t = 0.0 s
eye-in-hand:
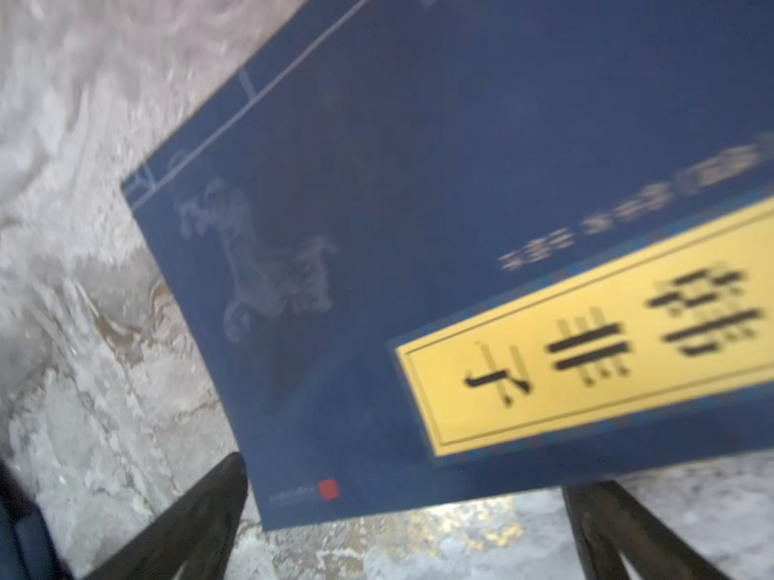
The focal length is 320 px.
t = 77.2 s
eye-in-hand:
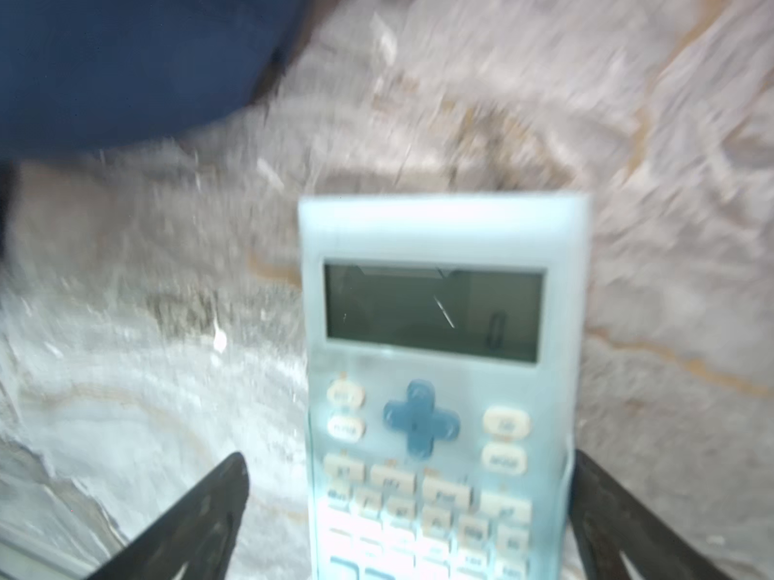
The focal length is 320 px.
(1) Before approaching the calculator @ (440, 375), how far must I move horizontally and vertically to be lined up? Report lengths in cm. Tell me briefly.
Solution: Shift it 1.0 centimetres right and 2.8 centimetres up.
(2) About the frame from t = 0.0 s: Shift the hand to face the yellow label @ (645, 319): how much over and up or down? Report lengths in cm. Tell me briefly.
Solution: Move 5.4 centimetres right and 4.9 centimetres up.
